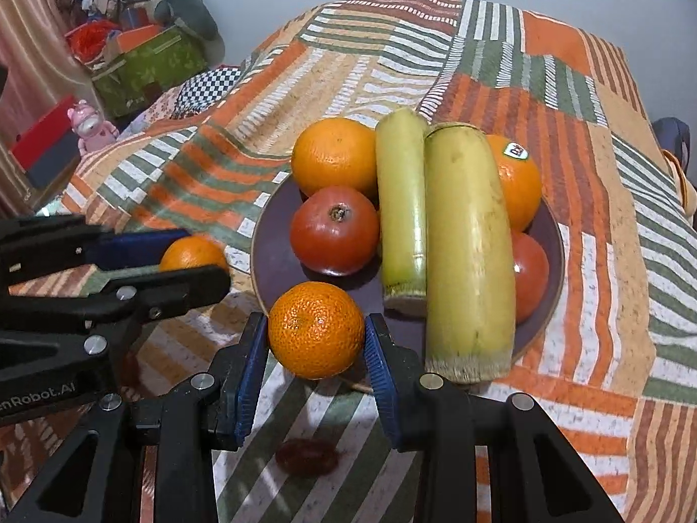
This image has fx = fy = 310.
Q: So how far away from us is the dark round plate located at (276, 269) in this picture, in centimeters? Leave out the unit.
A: 18
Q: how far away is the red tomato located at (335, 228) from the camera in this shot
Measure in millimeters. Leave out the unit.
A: 153
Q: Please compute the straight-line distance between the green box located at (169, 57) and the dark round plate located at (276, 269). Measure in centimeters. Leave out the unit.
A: 144
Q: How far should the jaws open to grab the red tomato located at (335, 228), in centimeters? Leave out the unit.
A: 5
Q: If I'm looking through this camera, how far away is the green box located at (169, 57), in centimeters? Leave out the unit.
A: 113
